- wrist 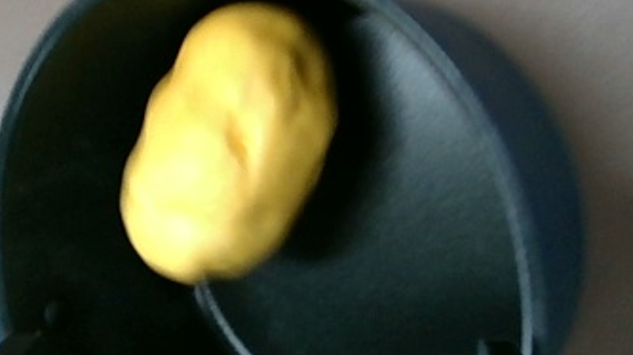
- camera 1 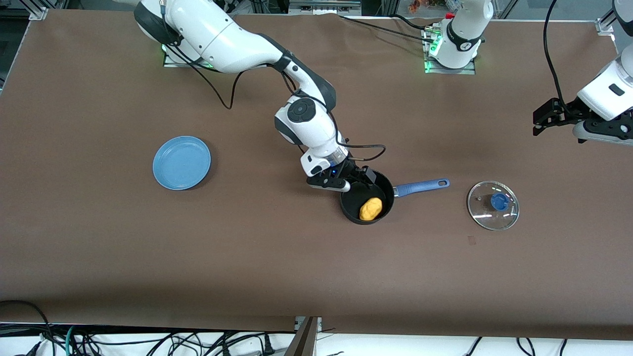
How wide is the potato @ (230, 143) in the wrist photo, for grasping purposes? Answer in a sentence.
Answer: I'd put it at 6.1 cm.
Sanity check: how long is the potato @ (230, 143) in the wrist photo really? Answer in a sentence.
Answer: I'd put the potato @ (230, 143) in the wrist photo at 9.4 cm.
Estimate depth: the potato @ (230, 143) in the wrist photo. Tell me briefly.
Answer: About 22.3 cm.
